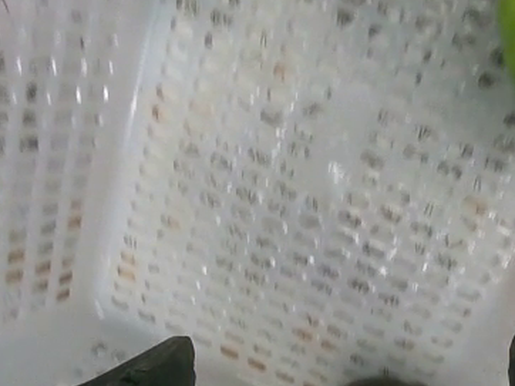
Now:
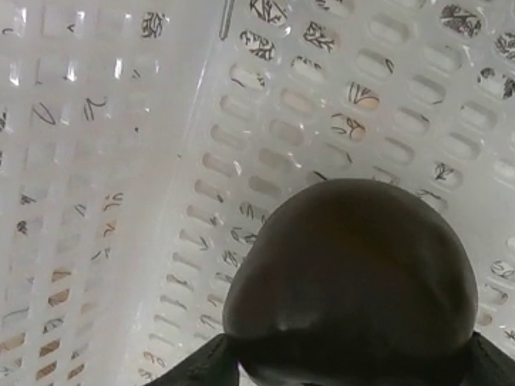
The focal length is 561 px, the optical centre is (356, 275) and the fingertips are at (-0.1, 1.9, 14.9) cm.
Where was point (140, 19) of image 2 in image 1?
out of view
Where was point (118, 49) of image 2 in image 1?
[90, 17]
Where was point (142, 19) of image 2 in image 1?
out of view
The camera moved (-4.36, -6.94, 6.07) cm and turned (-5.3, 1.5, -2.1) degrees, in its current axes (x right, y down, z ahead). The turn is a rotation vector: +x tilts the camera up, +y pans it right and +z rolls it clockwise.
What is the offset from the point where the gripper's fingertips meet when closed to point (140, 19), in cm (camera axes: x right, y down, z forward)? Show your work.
Match in image 1: out of view, so can't triangulate
Depth by eye ≈ 13.4 cm
Right of the camera = (x − centre x) × depth / focal length = (140 − 356) × 13.4 / 561 = -5.2 cm
Down from the camera = (y − centre y) × depth / focal length = (19 − 275) × 13.4 / 561 = -6.1 cm
From the fingertips = (right, down, depth) − fingertips = (-5.2, -6.1, 13.4) − (-0.1, 1.9, 14.9) = (-5.1, -8.0, -1.5) cm
If I closed now, would that point be between the fingertips? no
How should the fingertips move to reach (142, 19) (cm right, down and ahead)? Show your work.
Match in image 1: out of view, so can't triangulate
Depth by eye ≈ 13.5 cm
Right of the camera = (x − centre x) × depth / focal length = (142 − 356) × 13.5 / 561 = -5.1 cm
Down from the camera = (y − centre y) × depth / focal length = (19 − 275) × 13.5 / 561 = -6.2 cm
From the fingertips = (right, down, depth) − fingertips = (-5.1, -6.2, 13.5) − (-0.1, 1.9, 14.9) = (-5.0, -8.1, -1.4) cm
If I closed now, would that point be between the fingertips? no
